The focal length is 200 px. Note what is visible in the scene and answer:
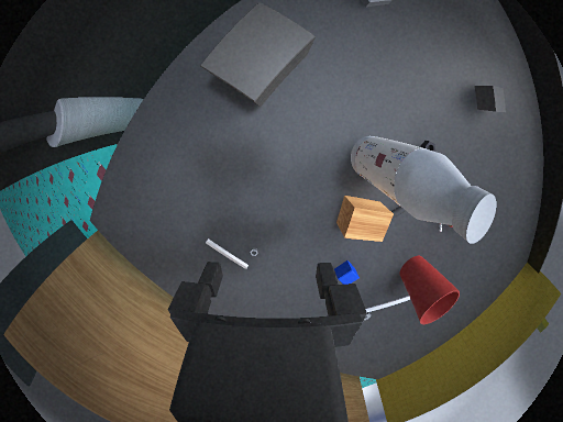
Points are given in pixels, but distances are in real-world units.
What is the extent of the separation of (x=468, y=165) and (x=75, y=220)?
2071 mm

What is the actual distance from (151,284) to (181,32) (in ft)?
1.94

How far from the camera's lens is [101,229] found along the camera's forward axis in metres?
0.25

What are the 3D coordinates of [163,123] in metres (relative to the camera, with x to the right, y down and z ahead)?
(-0.140, -0.104, 0.188)

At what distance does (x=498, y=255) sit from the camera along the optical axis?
315 mm

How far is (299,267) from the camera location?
0.28 meters

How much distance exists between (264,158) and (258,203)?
55 millimetres

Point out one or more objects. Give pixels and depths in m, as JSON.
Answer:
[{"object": "pencil", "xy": [387, 303], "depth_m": 0.326}, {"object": "bottle", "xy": [424, 185], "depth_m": 0.097}, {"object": "block", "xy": [363, 219], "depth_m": 0.205}, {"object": "cup", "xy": [428, 289], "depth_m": 0.213}, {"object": "box", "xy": [258, 53], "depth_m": 0.121}]

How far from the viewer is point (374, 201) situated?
0.23m

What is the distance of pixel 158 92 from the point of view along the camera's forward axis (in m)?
0.17

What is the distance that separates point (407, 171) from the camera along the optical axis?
11.0 centimetres

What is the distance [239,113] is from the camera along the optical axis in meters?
0.19

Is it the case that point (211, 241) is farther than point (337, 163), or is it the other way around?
point (211, 241)

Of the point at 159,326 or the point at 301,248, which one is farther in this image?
the point at 159,326

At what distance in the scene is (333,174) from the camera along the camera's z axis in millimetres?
221

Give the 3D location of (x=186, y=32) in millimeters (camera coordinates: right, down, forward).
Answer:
(-215, -404, 276)

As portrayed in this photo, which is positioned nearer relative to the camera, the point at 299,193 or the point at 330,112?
the point at 330,112

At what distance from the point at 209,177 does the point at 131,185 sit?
4.95 inches
